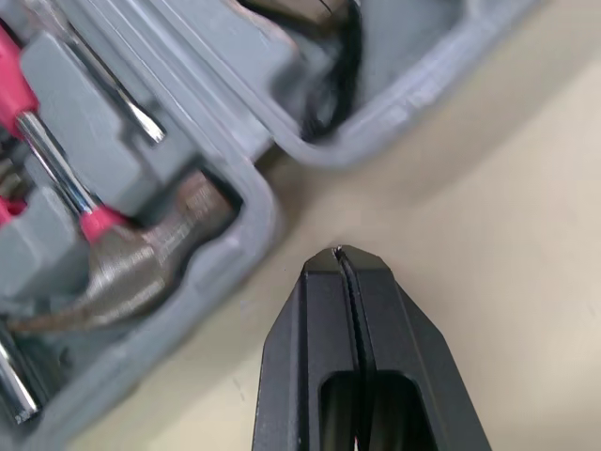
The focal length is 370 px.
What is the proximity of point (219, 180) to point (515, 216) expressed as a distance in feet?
0.247

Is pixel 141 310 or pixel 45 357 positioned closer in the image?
pixel 141 310

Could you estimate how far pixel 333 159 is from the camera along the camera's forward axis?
85 millimetres

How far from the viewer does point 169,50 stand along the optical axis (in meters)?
0.104

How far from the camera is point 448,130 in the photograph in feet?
0.319

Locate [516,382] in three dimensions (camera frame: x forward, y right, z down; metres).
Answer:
(0.087, 0.050, 0.037)

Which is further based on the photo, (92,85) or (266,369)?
(92,85)

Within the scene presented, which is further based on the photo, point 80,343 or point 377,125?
point 80,343

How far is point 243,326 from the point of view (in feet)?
0.347

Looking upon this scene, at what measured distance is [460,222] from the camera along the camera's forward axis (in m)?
0.094

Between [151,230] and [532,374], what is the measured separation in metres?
0.103

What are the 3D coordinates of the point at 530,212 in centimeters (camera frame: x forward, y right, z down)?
(9.1, 5.5, -0.3)

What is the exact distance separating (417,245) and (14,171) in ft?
0.425

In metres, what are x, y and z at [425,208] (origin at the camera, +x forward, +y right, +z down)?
(0.097, 0.032, -0.005)

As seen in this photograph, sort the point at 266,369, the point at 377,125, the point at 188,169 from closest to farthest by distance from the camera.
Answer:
the point at 266,369
the point at 377,125
the point at 188,169

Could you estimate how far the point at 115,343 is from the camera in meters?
0.099

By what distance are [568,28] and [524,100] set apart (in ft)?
0.065

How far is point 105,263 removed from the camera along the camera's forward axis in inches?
4.03

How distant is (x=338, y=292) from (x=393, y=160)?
44 mm

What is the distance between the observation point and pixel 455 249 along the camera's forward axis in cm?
9.4

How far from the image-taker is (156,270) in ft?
0.315

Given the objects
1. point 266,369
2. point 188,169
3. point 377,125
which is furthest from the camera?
point 188,169

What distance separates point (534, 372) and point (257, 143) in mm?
86
